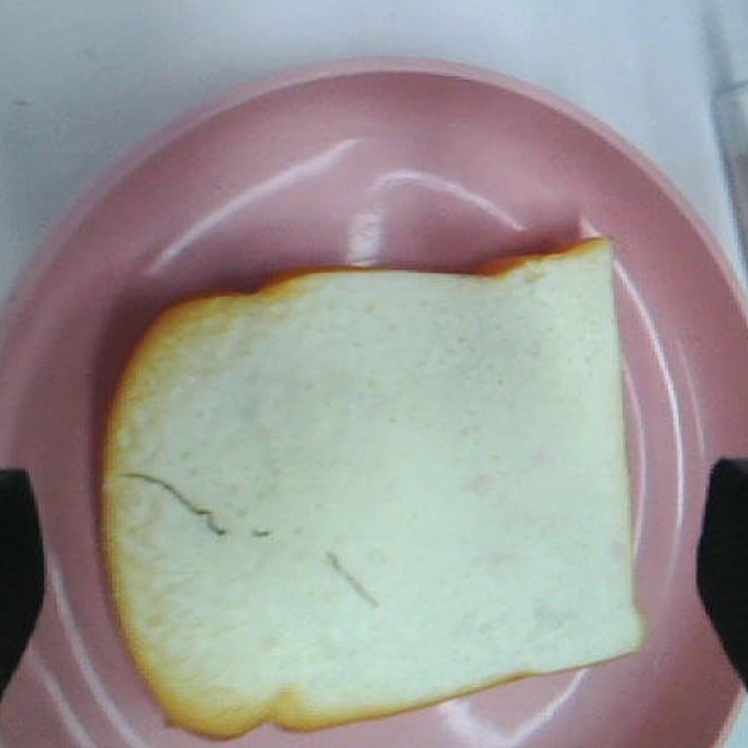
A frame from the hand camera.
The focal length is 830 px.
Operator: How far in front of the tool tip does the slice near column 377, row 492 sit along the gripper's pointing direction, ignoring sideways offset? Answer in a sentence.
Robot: Counting only the direction the gripper points, the slice near column 377, row 492 is ahead of the jaw tips by 55 mm.
